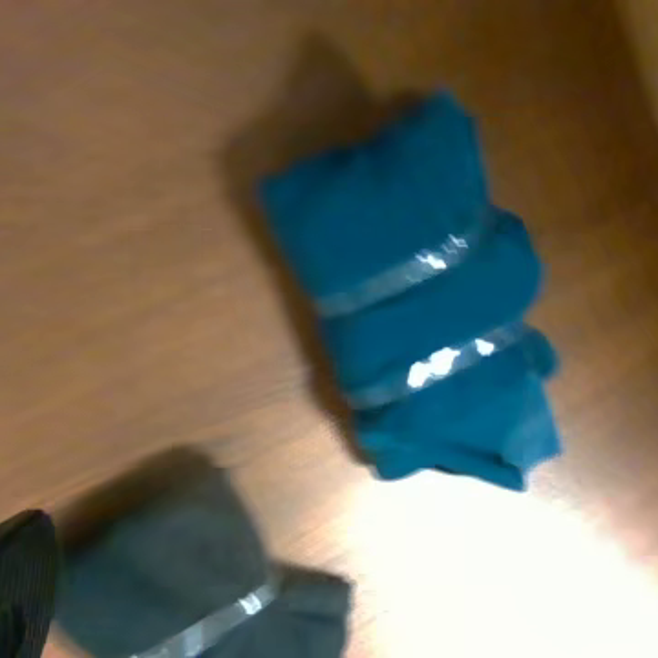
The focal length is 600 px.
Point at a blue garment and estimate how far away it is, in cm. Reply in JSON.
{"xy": [373, 203], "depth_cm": 31.3}
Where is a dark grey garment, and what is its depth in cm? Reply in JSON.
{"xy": [174, 563], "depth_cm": 31.9}
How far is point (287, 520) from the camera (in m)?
0.366
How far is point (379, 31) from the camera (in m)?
0.376
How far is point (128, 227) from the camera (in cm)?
33.4
